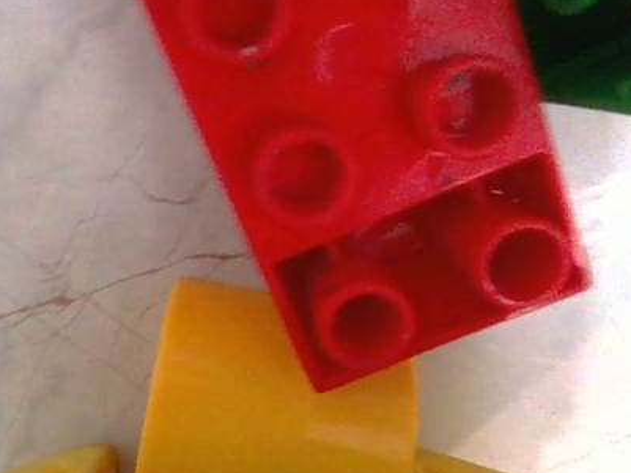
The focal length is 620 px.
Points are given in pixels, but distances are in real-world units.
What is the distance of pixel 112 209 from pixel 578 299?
64 millimetres

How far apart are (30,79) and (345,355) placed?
49mm

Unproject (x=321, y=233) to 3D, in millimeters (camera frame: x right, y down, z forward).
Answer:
(0, 0, 61)

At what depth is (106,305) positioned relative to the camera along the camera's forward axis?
0.080 m

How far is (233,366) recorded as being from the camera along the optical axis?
0.230 feet

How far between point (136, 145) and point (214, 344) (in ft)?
0.086

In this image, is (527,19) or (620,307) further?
(620,307)

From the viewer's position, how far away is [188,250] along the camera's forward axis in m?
0.079

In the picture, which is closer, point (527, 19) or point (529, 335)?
point (527, 19)

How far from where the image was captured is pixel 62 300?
79 mm

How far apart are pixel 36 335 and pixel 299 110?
4.9cm

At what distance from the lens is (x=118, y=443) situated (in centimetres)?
8.6

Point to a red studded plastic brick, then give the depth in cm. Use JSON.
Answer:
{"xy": [356, 115], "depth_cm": 5.8}

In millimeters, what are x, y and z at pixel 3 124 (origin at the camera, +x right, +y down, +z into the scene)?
(-38, -14, 72)

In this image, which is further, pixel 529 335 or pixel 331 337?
pixel 529 335

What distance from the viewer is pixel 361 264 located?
0.065 meters

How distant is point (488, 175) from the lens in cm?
6.6

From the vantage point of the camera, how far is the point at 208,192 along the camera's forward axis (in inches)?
3.05
